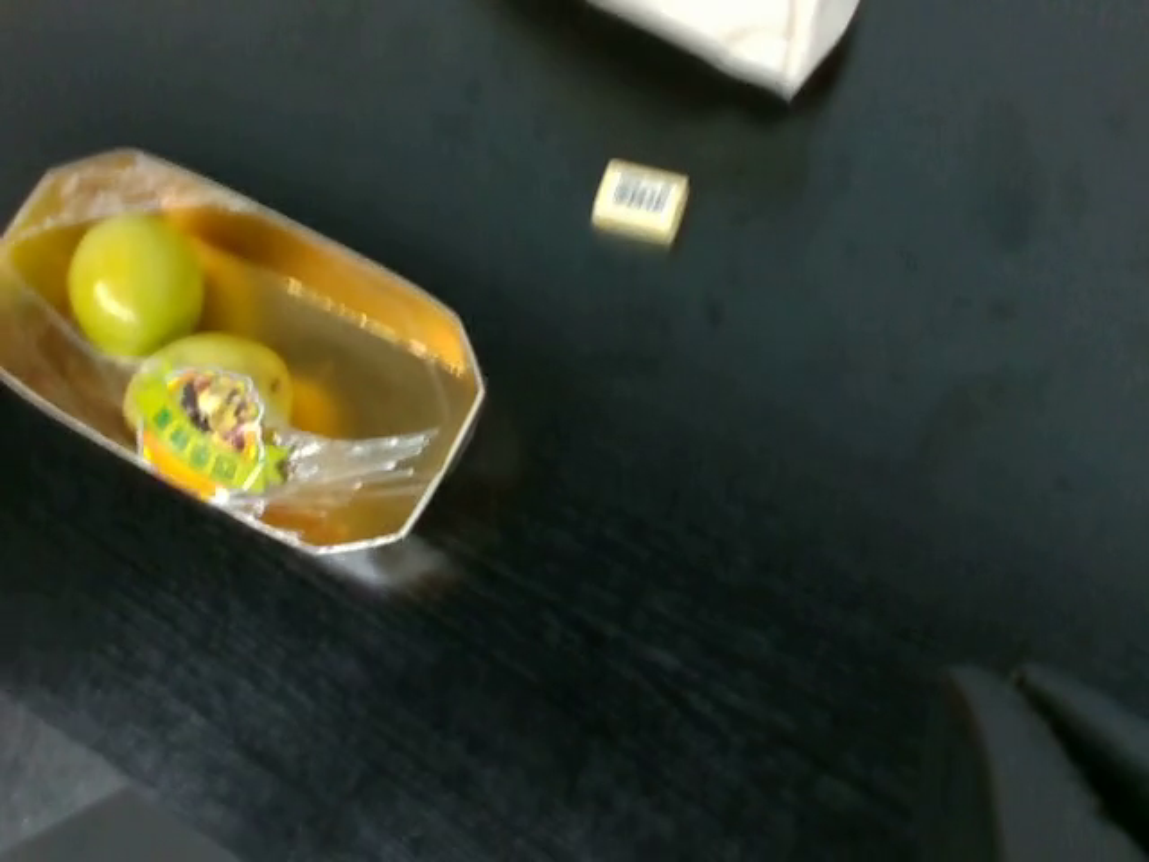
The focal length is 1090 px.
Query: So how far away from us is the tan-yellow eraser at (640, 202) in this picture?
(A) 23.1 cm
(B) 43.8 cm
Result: B
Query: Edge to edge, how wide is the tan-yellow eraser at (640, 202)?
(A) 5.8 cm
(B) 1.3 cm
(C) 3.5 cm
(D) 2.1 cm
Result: C
